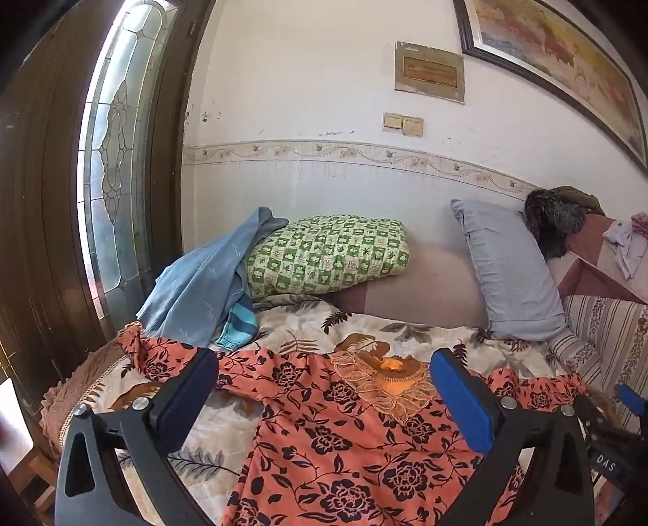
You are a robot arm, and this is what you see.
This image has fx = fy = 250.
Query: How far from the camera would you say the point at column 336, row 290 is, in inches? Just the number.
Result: 30.1
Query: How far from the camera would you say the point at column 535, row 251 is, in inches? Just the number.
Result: 28.4
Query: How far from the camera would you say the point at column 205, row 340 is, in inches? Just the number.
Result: 22.0
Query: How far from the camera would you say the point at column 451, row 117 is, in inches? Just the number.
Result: 31.8
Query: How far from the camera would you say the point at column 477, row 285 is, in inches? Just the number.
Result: 29.6
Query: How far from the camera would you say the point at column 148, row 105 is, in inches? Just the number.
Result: 26.5
